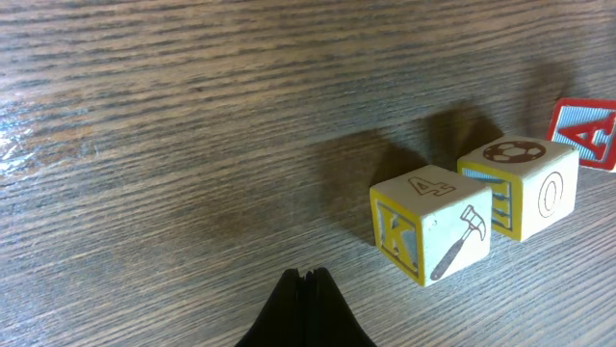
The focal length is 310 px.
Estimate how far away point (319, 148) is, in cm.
10.9
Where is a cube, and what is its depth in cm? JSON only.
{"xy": [430, 203], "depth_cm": 10.2}
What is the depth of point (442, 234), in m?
0.101
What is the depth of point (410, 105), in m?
0.118
